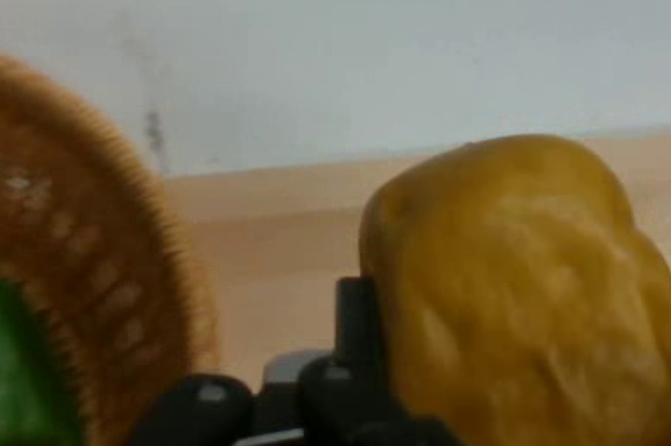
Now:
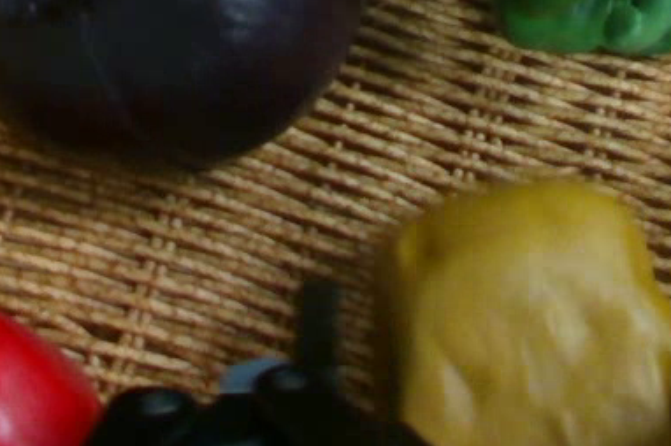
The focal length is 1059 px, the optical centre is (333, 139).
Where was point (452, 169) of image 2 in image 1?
out of view
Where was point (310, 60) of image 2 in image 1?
out of view
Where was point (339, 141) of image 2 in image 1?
out of view
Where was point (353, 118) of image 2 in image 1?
out of view
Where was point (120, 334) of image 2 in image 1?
out of view
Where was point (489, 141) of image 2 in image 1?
out of view
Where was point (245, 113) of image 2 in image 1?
out of view
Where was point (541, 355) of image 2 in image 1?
out of view
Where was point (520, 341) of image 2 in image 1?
out of view
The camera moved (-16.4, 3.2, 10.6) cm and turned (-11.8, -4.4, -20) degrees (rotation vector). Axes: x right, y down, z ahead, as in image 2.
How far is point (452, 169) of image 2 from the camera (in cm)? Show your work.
In image 1: out of view, so can't triangulate
Depth by eye ≈ 23.7 cm
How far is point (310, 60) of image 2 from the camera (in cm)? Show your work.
In image 1: out of view, so can't triangulate
Depth by eye ≈ 18.6 cm
